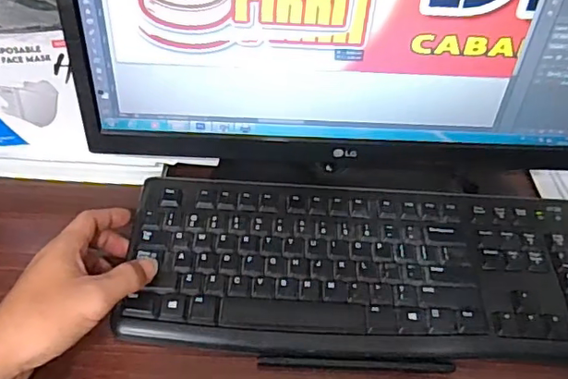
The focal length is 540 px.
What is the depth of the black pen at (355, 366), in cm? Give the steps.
Edge pixels: (257, 363), (455, 366)
Real size parallel to the image plane ≈ 14.9 cm
Apparent size = sqrt((455 - 257)^2 + (366 - 363)^2) = 198 px
Depth = focal length * real size / apparent size = 540 * 14.9 / 198 = 40.6 cm
